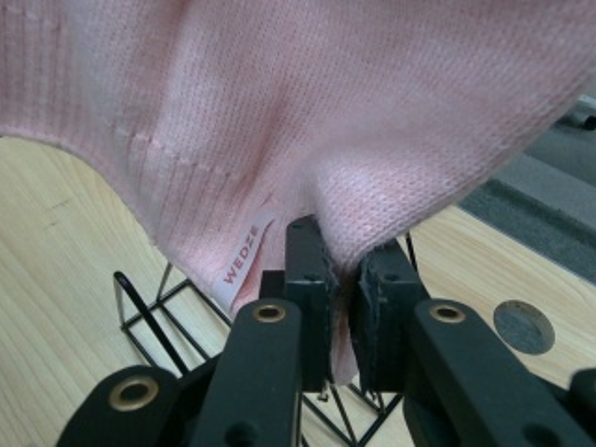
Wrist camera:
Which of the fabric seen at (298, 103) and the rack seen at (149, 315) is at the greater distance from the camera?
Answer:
the rack
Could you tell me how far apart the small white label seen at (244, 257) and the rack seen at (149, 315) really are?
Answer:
21.7 cm
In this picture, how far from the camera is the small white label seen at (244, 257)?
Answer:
14.6 cm
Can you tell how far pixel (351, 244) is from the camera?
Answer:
8.7 cm
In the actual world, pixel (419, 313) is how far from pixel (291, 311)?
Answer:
2.2 cm
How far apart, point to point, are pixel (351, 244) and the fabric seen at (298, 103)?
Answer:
5.5 cm
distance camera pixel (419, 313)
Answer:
6.9 cm
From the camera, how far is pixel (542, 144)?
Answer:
144.3 cm
